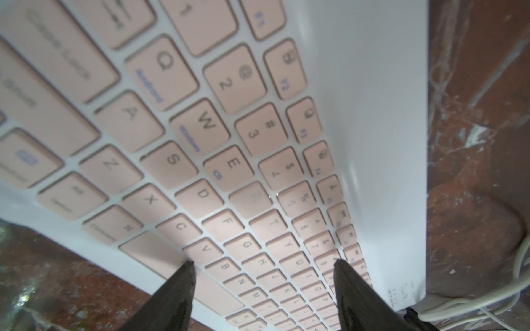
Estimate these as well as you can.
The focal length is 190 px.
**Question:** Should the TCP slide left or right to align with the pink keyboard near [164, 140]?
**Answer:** left

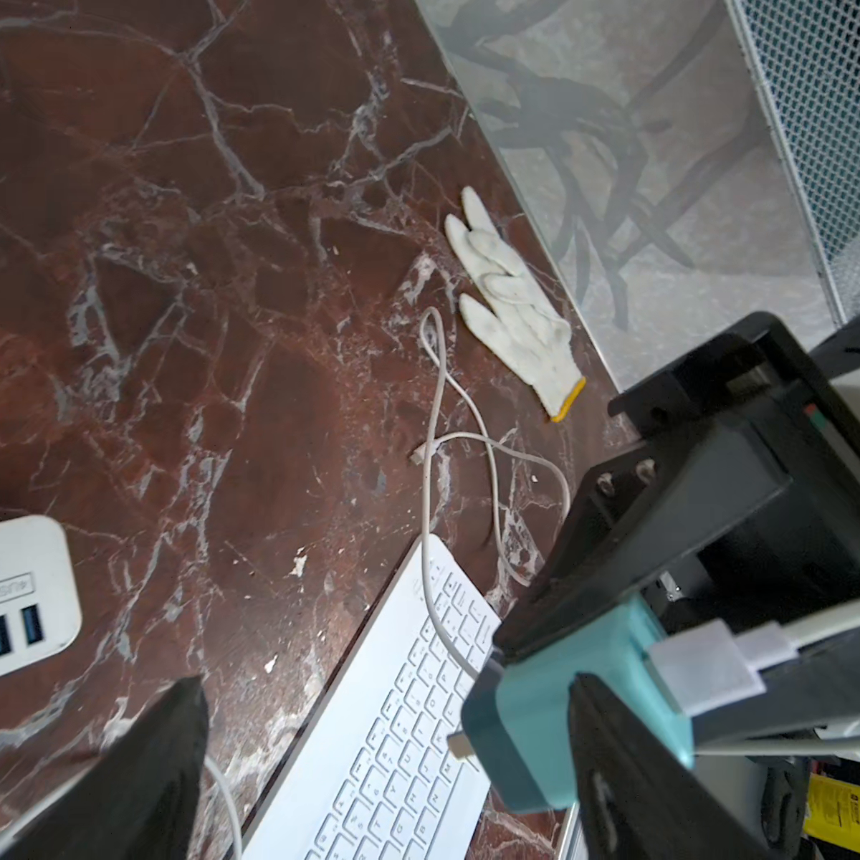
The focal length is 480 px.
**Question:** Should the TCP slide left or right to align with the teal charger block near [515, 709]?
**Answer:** right

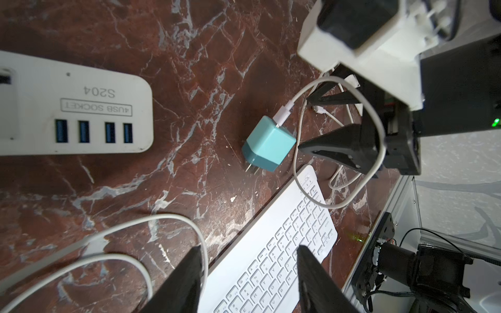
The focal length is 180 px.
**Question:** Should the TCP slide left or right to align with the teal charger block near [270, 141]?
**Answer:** right

